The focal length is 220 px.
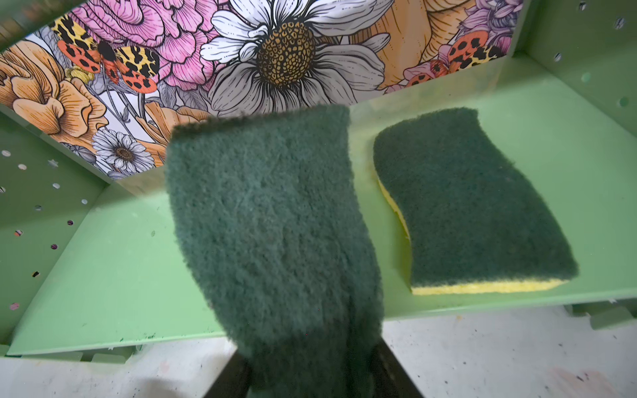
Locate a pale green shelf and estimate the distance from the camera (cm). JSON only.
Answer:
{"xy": [138, 275], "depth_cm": 20.0}

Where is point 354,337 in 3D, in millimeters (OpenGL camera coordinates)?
(14, -40, -75)

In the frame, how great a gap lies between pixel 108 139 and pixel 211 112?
26.1 cm

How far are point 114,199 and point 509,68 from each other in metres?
0.445

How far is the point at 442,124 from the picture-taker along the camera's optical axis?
14.8 centimetres

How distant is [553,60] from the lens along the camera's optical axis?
0.176m

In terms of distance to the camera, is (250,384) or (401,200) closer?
(250,384)

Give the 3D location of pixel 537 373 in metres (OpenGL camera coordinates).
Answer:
(0.185, -0.124, -0.182)

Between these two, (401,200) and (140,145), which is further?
(140,145)

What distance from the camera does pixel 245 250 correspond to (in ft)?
0.240

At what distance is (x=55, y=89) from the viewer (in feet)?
1.357

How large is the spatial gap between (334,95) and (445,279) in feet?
1.258

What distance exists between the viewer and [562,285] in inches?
4.23

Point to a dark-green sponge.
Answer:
[272, 224]

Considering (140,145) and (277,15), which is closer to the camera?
(277,15)

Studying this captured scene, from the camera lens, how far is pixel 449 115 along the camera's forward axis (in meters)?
0.151

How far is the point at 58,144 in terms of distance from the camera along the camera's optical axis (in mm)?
267

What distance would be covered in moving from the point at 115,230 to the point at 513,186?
0.350m

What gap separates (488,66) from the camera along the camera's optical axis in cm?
20.4
